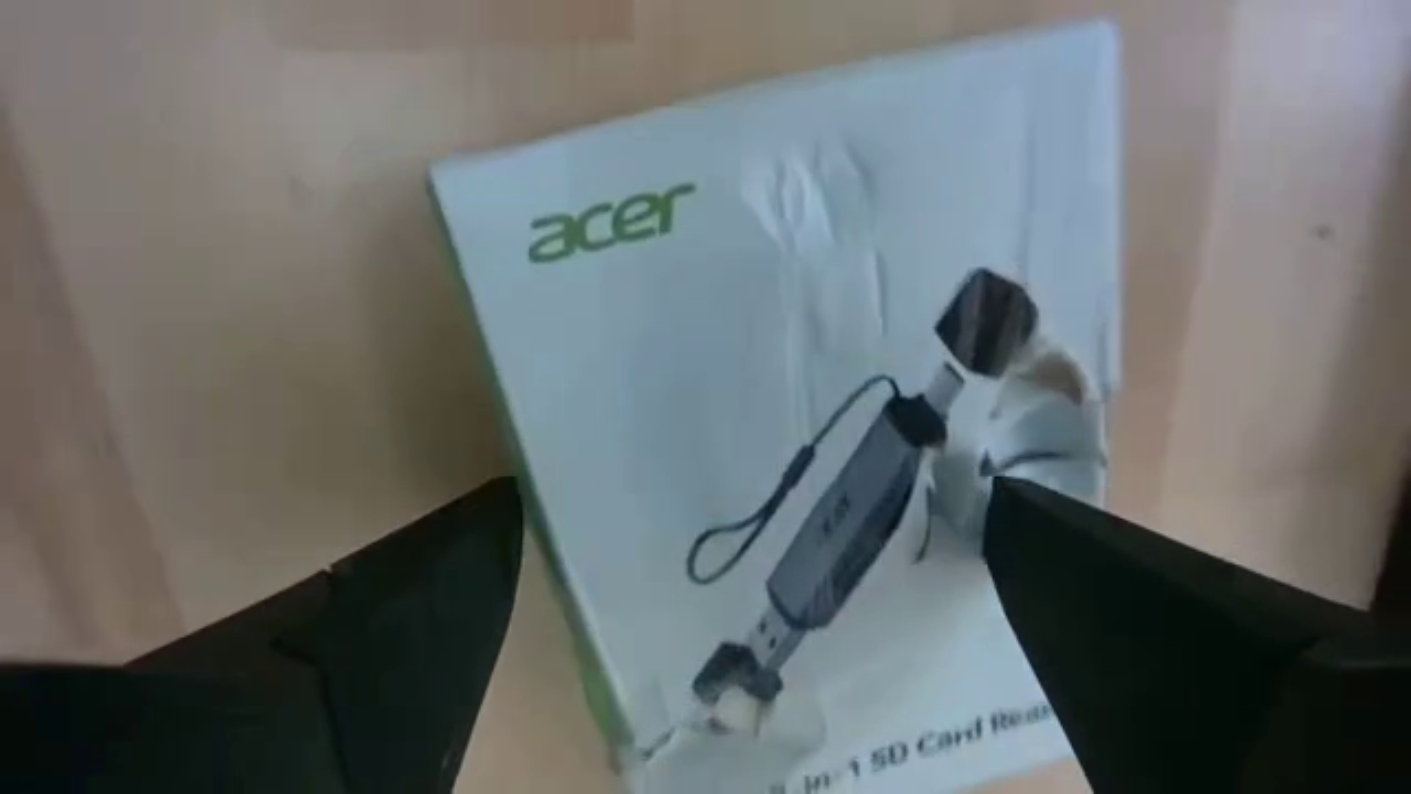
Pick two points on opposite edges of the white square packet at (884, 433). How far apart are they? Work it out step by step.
Physical size ≈ 8.5 cm
Opposite edges: (532, 506), (1117, 385)
Apparent size = sqrt((1117 - 532)^2 + (506 - 385)^2) = 597 px
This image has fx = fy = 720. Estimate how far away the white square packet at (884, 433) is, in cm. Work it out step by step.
Depth = focal length * physical size / apparent size = 720 * 8.5 / 597 = 10.3 cm
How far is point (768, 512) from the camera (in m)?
0.101
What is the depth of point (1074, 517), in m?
0.087
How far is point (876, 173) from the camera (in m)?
0.089
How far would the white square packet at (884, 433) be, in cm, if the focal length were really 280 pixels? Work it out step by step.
Depth = focal length * physical size / apparent size = 280 * 8.5 / 597 = 4.0 cm
